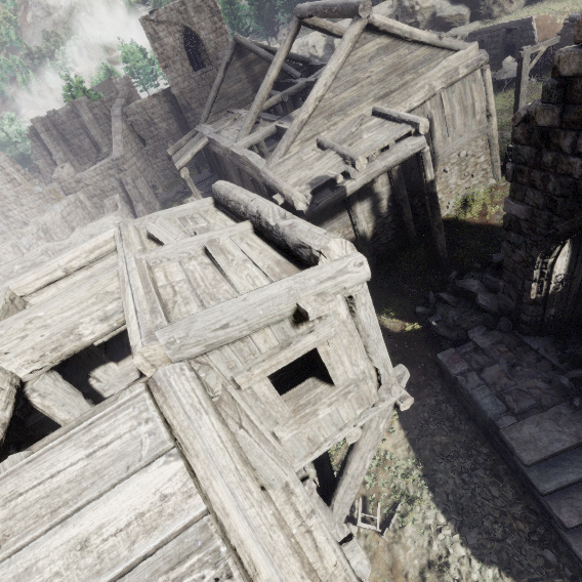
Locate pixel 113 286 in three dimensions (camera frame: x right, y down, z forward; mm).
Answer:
(-2605, -59, 4832)

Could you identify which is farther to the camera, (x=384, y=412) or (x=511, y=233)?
(x=511, y=233)

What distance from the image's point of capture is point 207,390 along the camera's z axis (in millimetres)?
3171

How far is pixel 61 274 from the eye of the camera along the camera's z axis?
6347 millimetres

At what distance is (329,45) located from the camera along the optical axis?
40.1m

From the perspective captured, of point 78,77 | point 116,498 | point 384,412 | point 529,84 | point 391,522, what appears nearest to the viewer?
point 116,498

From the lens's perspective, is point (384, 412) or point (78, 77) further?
point (78, 77)

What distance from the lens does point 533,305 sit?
8519mm

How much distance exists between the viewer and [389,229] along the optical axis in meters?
14.0

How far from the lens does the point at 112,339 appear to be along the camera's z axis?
9650mm

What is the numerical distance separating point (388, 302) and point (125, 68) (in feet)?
311

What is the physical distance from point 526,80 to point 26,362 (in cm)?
1823

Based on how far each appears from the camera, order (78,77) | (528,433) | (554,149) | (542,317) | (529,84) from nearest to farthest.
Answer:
(554,149)
(528,433)
(542,317)
(529,84)
(78,77)

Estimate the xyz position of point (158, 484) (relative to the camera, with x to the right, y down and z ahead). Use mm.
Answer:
(-1065, 1554, 2581)

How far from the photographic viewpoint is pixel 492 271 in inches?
460

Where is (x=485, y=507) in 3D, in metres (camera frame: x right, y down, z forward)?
(4.67, 5.22, 7.65)

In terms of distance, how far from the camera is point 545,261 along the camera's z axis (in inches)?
301

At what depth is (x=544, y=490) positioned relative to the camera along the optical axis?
263 inches

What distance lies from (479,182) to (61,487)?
1717 centimetres

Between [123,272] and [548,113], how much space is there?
7.75 m

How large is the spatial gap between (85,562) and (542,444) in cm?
862

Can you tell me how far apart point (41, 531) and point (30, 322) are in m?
3.02

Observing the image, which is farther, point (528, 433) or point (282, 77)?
point (282, 77)
